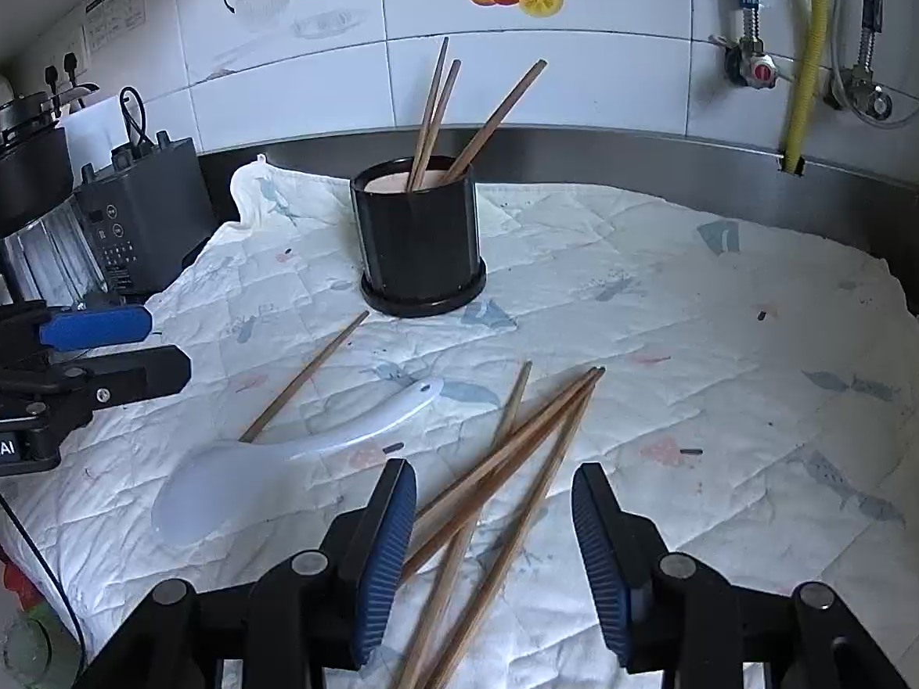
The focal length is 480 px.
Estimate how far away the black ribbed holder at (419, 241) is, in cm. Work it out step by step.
True size ~ 9.4 cm
Edges: (361, 242), (477, 230)
Size in pixels = sqrt((477 - 361)**2 + (242 - 230)**2) = 117 px
Depth = focal length * true size / size in pixels = 480 * 9.4 / 117 = 38.6 cm
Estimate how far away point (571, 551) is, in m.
0.220
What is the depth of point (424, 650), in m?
0.181
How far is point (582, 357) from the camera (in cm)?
34.2
